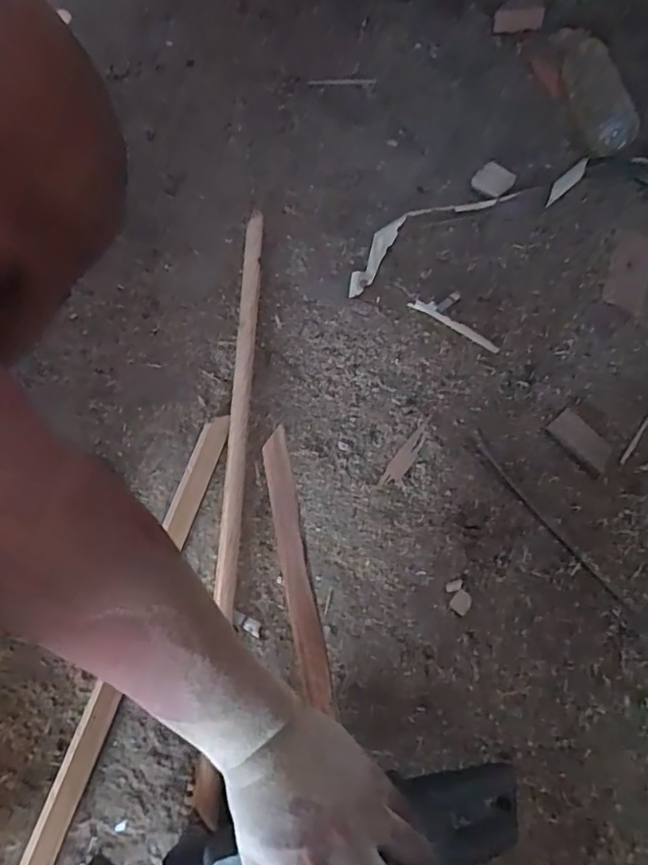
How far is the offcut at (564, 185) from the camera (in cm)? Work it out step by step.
Edges: (587, 158), (545, 207)
Physical size ≈ 7.8 cm
Size in the image = √((587 − 545)² + (207 − 158)²) = 65 px
Focal length ≈ 570 px
Distance from the camera = focal length × physical size ÷ size in the image = 570 × 7.8 ÷ 65 = 68.4 cm
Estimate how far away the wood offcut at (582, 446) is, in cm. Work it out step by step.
Edges: (554, 418), (606, 467)
Physical size ≈ 7.3 cm
Size in the image = √((606 − 554)² + (467 − 418)²) = 71 px
Distance from the camera = focal length × physical size ÷ size in the image = 570 × 7.3 ÷ 71 = 58.6 cm
